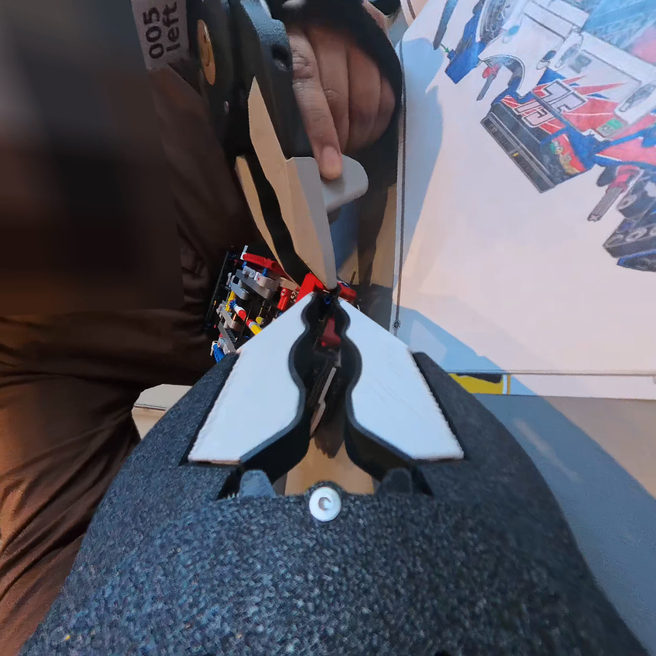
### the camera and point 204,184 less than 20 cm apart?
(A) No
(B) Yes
(A)

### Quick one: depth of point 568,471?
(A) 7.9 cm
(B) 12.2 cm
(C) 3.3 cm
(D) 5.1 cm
(A)

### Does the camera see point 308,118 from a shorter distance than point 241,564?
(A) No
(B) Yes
(A)

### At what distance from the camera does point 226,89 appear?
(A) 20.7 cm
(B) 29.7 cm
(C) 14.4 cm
(C)

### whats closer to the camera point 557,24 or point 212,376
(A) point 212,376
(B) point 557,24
(A)

